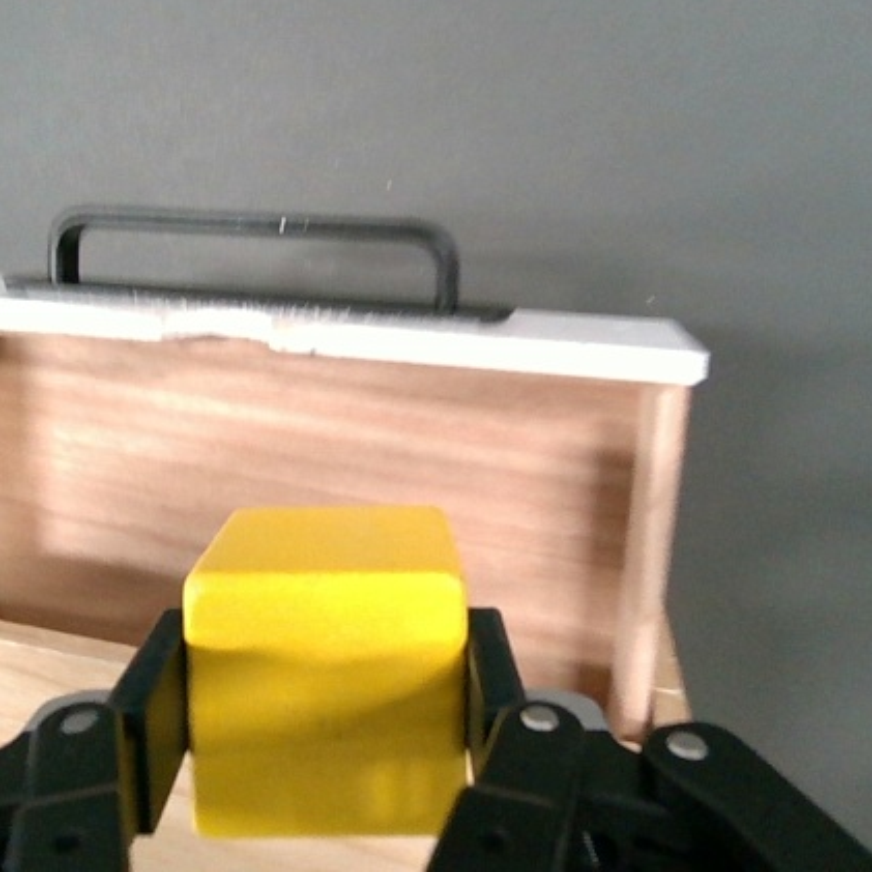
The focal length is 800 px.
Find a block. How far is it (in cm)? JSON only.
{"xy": [326, 614], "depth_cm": 14.1}
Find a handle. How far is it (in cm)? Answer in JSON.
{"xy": [446, 293], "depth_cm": 33.5}
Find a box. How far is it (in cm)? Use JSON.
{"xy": [77, 438], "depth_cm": 37.9}
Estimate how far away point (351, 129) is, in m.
0.430
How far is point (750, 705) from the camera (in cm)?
45.8
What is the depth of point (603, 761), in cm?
11.1
